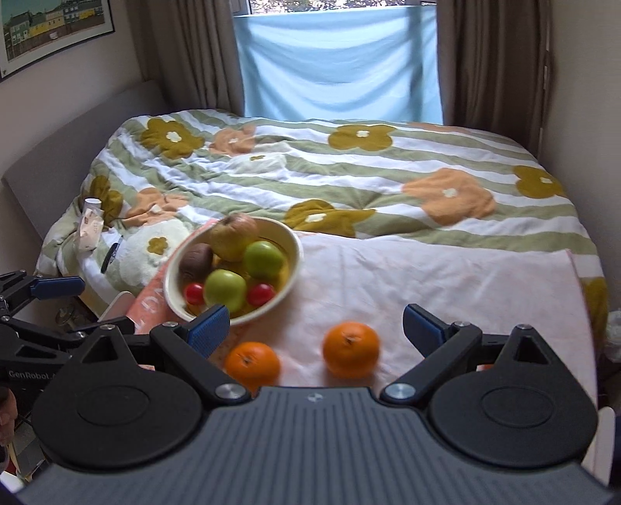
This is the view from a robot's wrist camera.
Looking through the camera, the spot at pixel (467, 70) is about 1057 mm away.
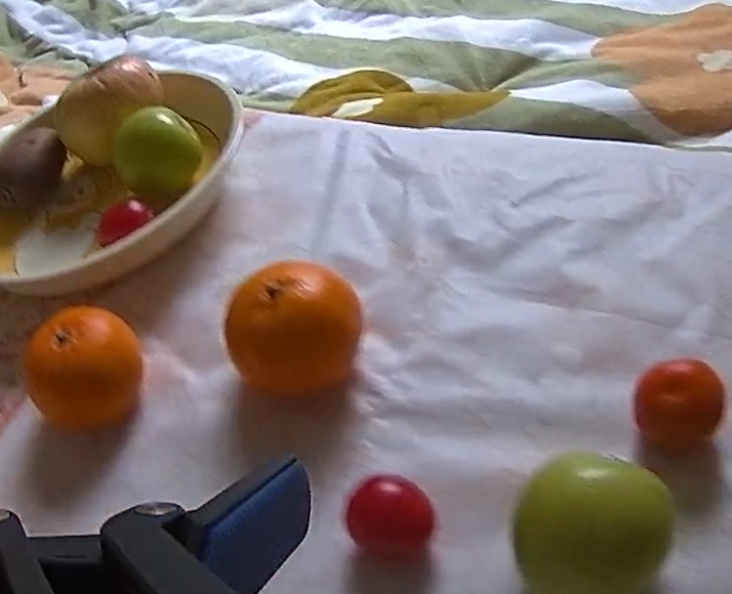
Looking through the camera, the spot at pixel (181, 316) is about 377 mm away.
